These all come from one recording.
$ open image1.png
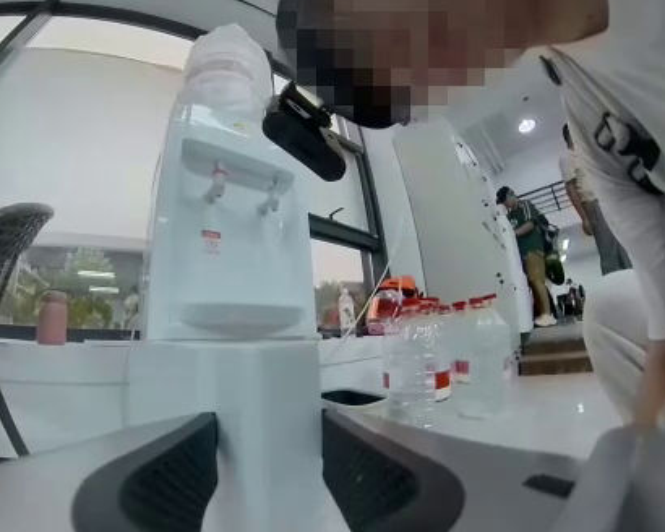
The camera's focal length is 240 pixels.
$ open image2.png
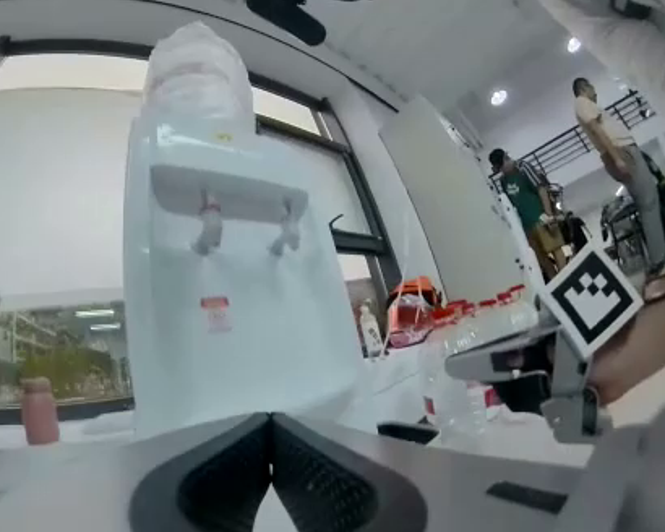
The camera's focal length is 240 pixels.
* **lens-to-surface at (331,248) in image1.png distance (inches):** 64.6
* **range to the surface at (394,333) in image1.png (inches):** 36.5
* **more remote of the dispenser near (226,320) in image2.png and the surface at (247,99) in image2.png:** surface at (247,99) in image2.png
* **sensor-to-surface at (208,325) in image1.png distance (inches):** 11.6
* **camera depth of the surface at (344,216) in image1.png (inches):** 68.1
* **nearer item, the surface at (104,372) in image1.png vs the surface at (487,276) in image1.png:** surface at (104,372) in image1.png
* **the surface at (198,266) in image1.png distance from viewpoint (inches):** 13.4
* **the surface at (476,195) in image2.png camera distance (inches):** 52.5
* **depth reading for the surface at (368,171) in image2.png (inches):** 72.0
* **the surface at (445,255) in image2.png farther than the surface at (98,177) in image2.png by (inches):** 29.6
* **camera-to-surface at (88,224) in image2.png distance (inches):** 24.5
